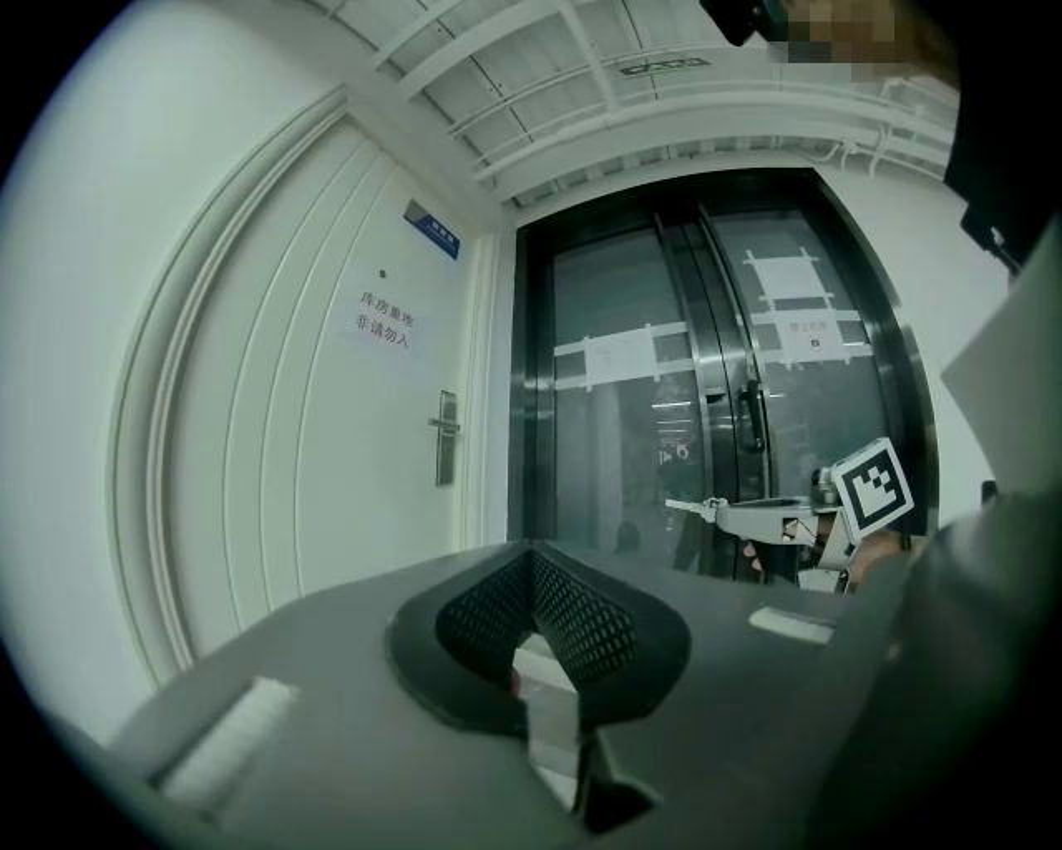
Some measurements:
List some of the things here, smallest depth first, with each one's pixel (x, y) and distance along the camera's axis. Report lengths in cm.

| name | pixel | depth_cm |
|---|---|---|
| white paper sign | [384, 322] | 65.0 |
| black glass double door | [691, 346] | 88.0 |
| white paper sign | [624, 356] | 105.5 |

